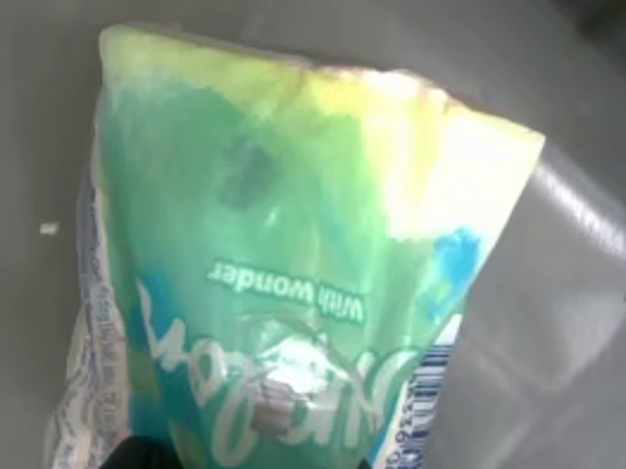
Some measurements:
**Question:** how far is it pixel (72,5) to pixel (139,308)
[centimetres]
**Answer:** About 5.4cm, straight-line.

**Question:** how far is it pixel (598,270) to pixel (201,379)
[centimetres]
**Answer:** About 7.0cm, straight-line.

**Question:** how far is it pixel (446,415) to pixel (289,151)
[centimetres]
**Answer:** About 5.9cm, straight-line.

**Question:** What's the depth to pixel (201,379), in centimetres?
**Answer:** Looks like 8.1cm.

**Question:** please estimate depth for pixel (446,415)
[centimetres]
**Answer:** 12.2cm.

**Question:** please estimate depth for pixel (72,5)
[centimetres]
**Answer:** About 11.3cm from the camera.

